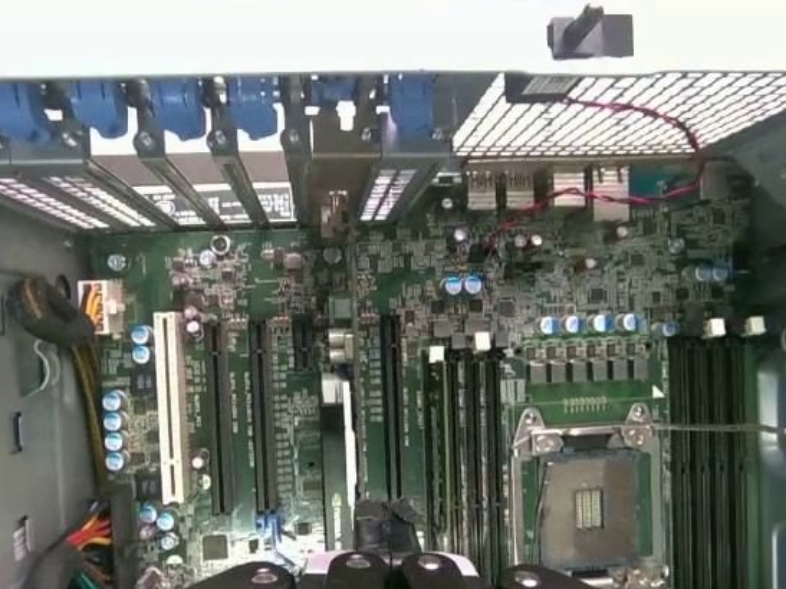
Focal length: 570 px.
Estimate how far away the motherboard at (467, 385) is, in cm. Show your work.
Actual size ≈ 27.1 cm
Opposite edges: (104, 406), (668, 374)
Size in the image = sqrt((668 - 104)^2 + (406 - 374)^2) = 565 px
Distance = focal length * actual size / size in the image = 570 * 27.1 / 565 = 27.3 cm
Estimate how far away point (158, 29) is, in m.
0.114
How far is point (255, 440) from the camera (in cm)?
26.5
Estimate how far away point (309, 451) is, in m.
0.269
